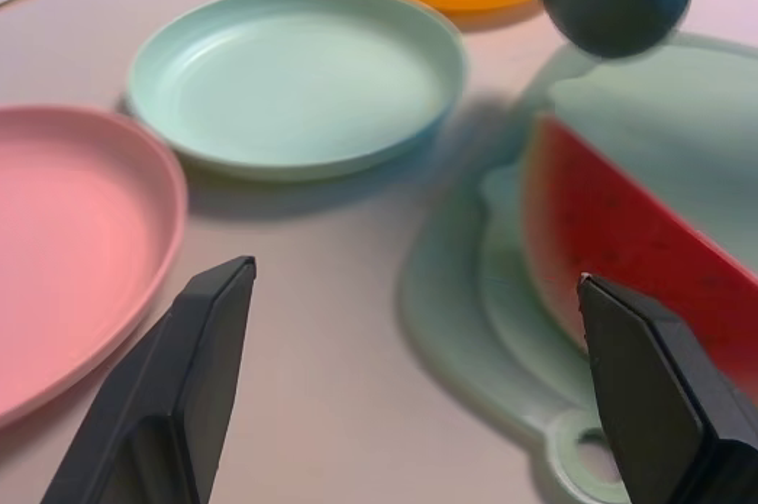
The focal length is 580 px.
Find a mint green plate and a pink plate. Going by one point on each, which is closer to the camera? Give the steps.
Mint green plate: pixel (316, 80), depth ≈ 34.6 cm
Pink plate: pixel (45, 210), depth ≈ 27.0 cm
Depths: 27.0 < 34.6
Closer: pink plate
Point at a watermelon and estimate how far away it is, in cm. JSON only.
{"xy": [593, 220], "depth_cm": 19.7}
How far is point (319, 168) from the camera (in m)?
0.267
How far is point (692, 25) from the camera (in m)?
0.400
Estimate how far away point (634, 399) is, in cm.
9.9
